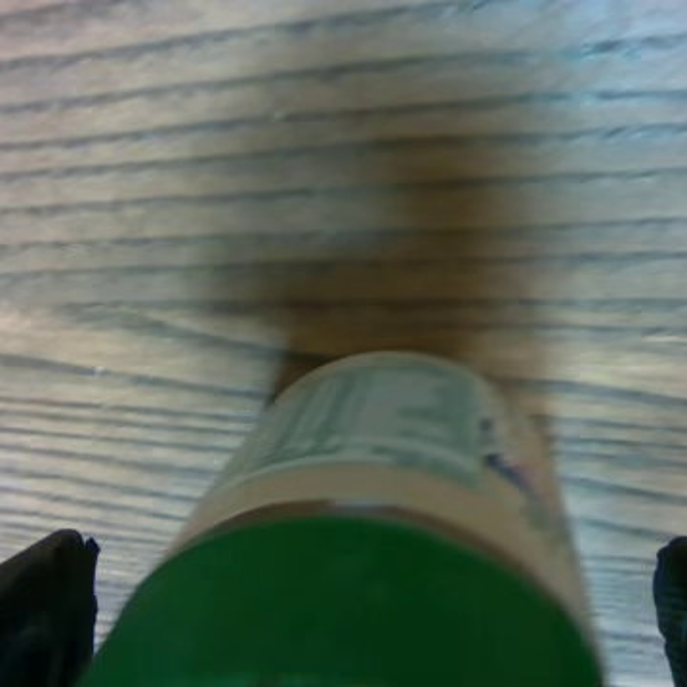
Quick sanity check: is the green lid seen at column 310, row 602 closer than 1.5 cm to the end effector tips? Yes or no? no
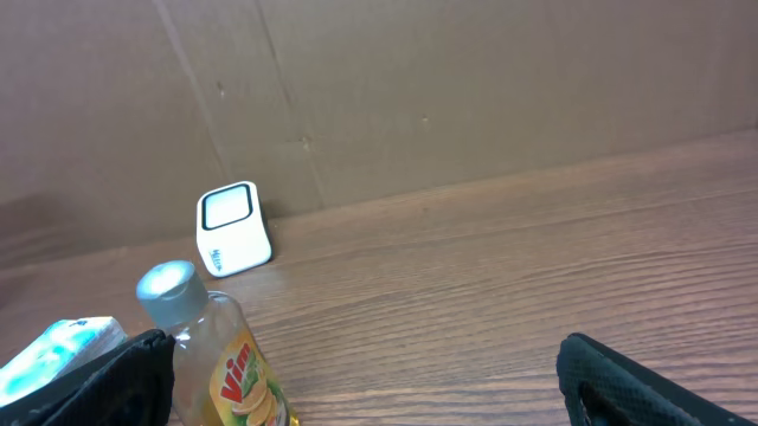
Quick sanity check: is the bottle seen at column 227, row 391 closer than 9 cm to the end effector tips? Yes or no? no
